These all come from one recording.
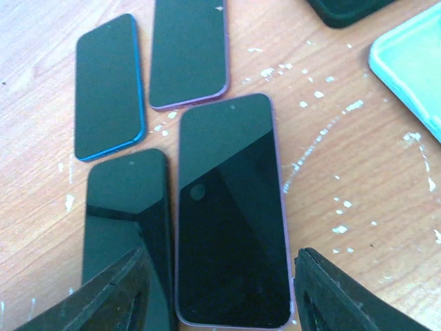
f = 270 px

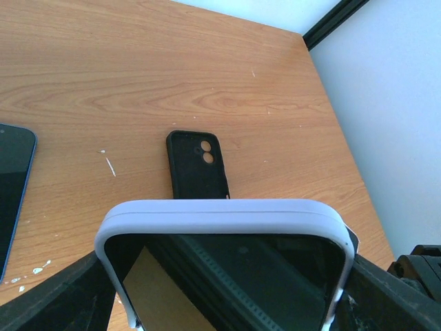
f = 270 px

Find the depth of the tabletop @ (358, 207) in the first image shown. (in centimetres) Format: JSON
{"answer_cm": 15.5}
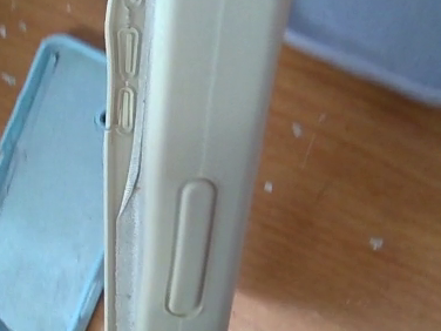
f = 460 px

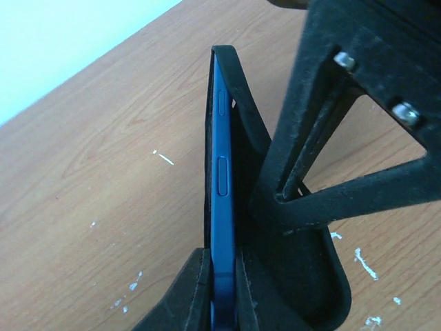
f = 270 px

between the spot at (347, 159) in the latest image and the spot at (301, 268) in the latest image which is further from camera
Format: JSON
{"answer": "spot at (347, 159) in the latest image"}
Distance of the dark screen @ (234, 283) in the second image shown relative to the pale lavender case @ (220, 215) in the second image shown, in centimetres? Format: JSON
{"answer_cm": 2.3}
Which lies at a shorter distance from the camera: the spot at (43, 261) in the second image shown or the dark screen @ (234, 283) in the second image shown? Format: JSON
{"answer": "dark screen @ (234, 283) in the second image shown"}
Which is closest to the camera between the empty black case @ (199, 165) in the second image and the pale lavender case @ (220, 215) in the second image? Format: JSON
{"answer": "pale lavender case"}
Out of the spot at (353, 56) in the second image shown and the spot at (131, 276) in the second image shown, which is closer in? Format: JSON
{"answer": "spot at (131, 276) in the second image shown"}
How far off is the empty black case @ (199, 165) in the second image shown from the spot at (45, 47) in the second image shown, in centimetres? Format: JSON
{"answer_cm": 22.5}
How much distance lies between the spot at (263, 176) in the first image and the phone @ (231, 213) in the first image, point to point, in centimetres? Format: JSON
{"answer_cm": 3.1}
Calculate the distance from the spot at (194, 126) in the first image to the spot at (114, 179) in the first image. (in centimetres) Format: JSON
{"answer_cm": 7.4}
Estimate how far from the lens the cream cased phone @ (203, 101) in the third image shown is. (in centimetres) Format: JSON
{"answer_cm": 4.8}
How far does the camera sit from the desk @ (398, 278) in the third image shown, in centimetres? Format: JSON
{"answer_cm": 15.5}
